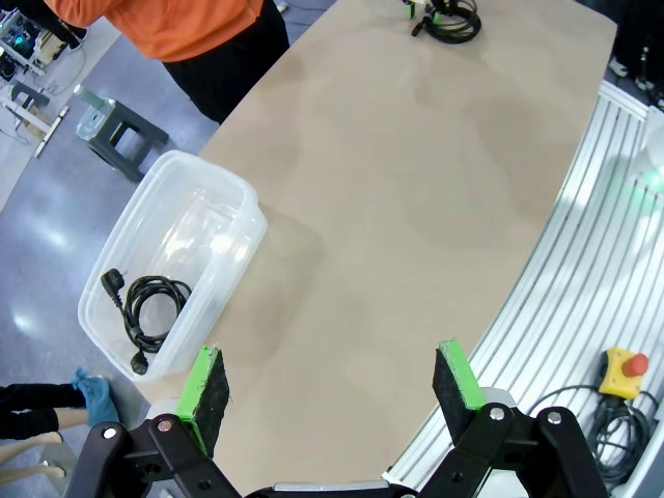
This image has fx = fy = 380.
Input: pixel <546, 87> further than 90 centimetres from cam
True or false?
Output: False.
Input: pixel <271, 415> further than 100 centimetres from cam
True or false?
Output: False.
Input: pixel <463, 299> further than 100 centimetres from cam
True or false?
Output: False.
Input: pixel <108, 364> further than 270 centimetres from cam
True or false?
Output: False.
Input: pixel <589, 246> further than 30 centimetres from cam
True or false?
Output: True.
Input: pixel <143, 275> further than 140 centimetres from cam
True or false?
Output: False.
